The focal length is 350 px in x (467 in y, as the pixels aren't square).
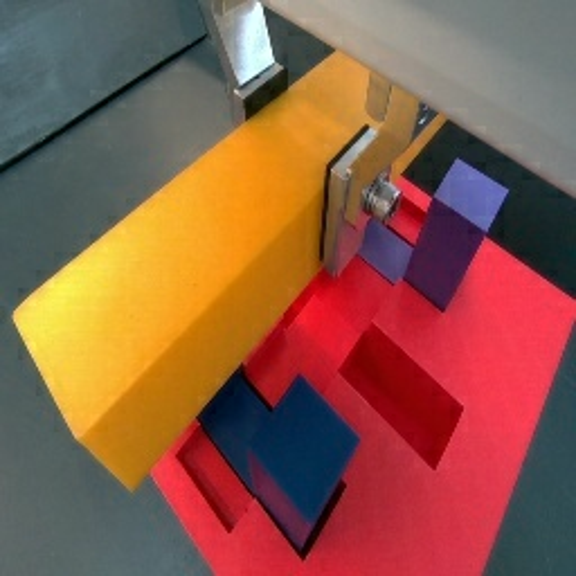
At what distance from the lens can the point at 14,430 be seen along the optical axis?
237mm

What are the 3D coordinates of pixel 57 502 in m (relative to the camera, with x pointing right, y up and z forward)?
(-0.141, -0.101, 0.218)

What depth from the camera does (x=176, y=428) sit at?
0.109 m

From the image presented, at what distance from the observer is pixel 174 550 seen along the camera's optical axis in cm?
20.8

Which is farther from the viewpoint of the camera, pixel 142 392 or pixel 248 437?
pixel 248 437

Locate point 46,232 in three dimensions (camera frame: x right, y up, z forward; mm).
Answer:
(-212, 37, 314)

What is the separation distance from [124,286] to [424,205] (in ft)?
0.738

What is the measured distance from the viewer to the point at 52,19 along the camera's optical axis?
1.199ft

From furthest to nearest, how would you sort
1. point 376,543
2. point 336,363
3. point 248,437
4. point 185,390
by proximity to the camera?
1. point 336,363
2. point 248,437
3. point 376,543
4. point 185,390

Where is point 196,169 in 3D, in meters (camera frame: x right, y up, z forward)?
(-0.028, 0.029, 0.115)

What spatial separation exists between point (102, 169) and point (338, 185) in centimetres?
31.9

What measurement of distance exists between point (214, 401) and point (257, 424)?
26mm

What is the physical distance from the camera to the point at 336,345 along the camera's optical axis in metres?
0.219

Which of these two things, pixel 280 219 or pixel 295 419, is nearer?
pixel 280 219

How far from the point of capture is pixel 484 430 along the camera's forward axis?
18.6cm

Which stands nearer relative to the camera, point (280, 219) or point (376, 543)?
point (280, 219)

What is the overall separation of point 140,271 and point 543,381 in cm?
21.8

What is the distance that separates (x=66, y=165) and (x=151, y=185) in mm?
95

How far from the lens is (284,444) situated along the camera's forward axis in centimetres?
12.9

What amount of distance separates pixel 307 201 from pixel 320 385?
0.119m

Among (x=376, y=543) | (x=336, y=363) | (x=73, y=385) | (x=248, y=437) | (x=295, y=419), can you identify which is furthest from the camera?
(x=336, y=363)

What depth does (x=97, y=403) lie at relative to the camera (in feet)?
0.258

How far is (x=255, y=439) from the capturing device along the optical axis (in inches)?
5.12
